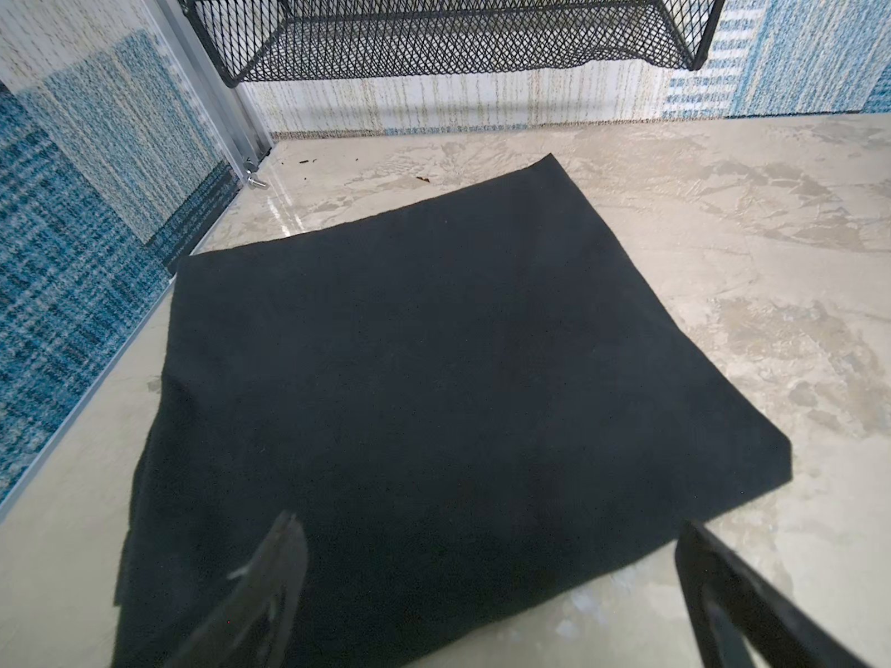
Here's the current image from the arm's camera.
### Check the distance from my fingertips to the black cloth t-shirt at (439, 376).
0.090 meters.

